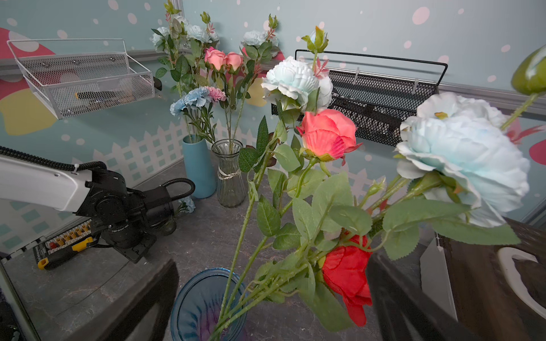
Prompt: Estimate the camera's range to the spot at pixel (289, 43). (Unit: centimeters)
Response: 61.5 centimeters

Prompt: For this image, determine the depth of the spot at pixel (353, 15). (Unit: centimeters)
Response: 50.4 centimeters

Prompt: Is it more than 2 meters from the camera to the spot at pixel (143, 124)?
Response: no

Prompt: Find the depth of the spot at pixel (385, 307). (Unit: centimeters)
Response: 8.3 centimeters

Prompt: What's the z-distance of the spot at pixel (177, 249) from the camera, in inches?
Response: 21.9 inches

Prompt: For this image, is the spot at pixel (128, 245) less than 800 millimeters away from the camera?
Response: yes

